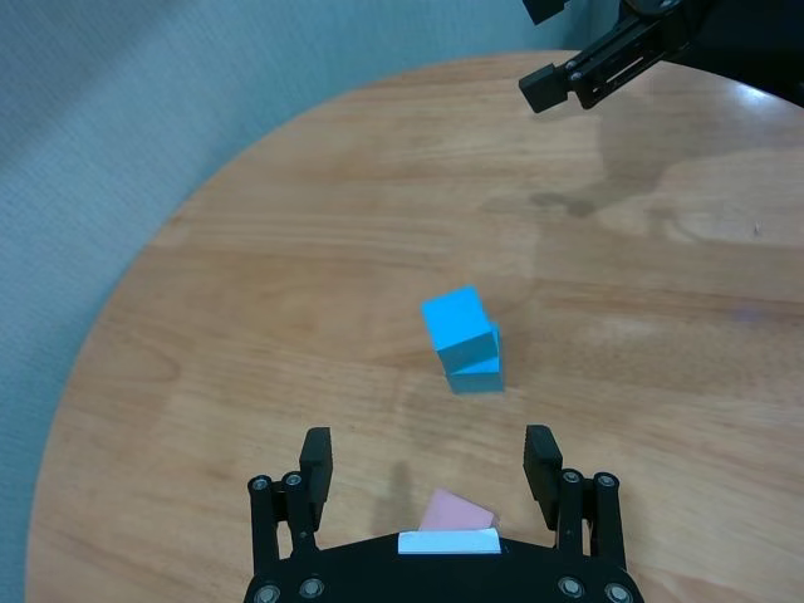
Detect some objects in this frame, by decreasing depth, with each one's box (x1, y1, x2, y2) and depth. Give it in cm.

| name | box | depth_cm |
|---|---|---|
| blue cube | [447, 323, 505, 394] | 27.1 |
| blue cube | [421, 285, 497, 373] | 24.8 |
| pink block | [420, 489, 495, 531] | 23.6 |

